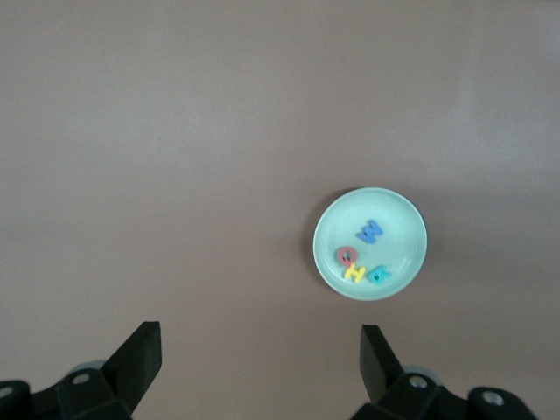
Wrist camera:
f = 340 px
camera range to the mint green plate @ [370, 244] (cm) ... 60.8
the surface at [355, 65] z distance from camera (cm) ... 56.2
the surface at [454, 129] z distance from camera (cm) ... 58.3
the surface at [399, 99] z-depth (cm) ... 57.2
